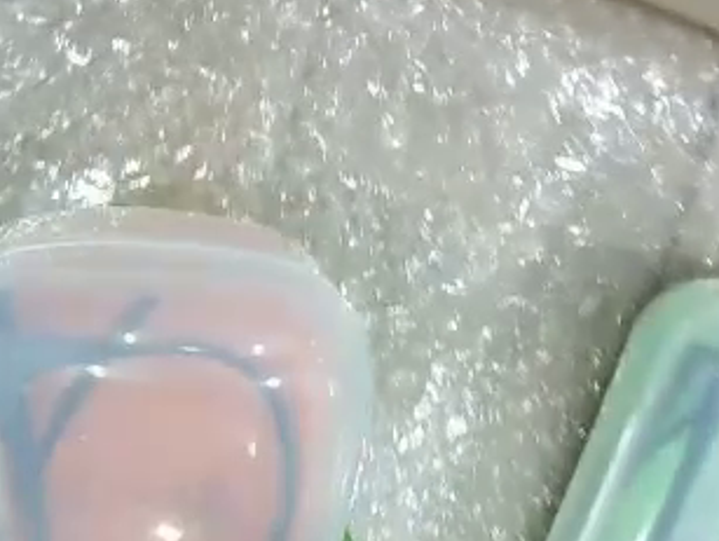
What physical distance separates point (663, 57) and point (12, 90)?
0.127 m

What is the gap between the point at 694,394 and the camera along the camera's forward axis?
6.65 inches

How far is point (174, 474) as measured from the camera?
11.0 cm

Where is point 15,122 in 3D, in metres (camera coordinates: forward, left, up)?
(0.146, 0.063, 0.028)

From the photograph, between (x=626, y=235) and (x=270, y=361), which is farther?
(x=626, y=235)

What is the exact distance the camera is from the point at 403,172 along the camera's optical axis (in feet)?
0.538

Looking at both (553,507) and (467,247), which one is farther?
(553,507)

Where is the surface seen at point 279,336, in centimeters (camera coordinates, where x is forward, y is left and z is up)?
(11.0, 1.0, -0.9)

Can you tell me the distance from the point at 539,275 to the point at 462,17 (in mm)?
57

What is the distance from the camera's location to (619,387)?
17.9 cm

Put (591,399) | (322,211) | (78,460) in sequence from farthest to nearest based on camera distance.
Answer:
(591,399) > (322,211) > (78,460)

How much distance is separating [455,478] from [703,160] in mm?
93

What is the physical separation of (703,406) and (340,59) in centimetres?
10.3

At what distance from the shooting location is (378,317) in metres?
0.176

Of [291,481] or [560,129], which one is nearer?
[291,481]

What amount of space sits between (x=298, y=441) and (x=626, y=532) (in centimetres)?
10.1

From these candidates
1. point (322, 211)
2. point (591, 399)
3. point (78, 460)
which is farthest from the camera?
point (591, 399)

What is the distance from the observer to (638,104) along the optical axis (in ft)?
0.545

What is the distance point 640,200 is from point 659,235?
0.033 feet

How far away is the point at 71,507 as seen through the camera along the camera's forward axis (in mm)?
108

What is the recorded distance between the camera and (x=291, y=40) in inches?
5.92

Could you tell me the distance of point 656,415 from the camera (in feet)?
0.562

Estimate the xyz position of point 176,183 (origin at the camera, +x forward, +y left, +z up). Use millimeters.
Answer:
(157, 34, 17)
